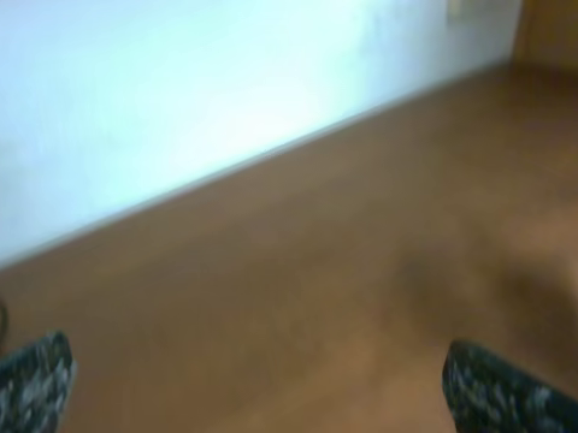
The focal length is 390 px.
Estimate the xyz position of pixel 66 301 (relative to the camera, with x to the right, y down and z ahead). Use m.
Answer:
(-0.304, 0.116, 0.514)

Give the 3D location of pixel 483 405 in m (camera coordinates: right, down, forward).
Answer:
(0.041, 0.040, 0.084)

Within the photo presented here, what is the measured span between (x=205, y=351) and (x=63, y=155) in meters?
0.374

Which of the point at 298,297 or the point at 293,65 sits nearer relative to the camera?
the point at 298,297

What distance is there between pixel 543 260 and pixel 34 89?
2.266 feet

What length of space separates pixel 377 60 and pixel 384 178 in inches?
11.51

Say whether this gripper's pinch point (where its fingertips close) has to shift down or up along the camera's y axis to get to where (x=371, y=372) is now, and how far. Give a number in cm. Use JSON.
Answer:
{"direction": "down", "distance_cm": 12.2}

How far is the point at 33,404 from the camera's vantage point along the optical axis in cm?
7.6

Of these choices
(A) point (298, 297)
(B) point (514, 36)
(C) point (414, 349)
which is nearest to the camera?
(C) point (414, 349)

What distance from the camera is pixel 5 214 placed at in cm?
56.5

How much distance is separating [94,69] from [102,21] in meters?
0.065

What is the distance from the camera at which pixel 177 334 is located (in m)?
0.453

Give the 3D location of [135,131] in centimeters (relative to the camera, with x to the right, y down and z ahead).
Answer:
(-24.6, -13.6, 61.0)

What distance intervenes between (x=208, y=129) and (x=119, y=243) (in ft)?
0.802

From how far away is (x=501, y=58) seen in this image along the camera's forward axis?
99.7 centimetres

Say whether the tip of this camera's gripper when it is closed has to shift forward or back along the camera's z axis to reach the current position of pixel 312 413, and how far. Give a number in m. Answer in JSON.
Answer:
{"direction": "forward", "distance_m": 0.272}

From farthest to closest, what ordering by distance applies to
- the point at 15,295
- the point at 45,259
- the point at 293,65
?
the point at 293,65 → the point at 45,259 → the point at 15,295

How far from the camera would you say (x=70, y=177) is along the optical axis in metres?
0.590

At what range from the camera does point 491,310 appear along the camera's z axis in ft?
1.427

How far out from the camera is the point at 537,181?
602 millimetres

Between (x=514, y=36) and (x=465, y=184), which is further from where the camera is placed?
(x=514, y=36)

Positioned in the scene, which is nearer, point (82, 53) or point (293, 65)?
point (82, 53)

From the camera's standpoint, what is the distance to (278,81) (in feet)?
2.305

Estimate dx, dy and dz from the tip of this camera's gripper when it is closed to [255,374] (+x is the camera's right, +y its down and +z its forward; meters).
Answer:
(-0.028, 0.131, 0.309)

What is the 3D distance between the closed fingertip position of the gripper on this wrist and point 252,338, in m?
0.361

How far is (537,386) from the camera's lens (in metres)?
0.072

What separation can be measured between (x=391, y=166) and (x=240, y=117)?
279 mm
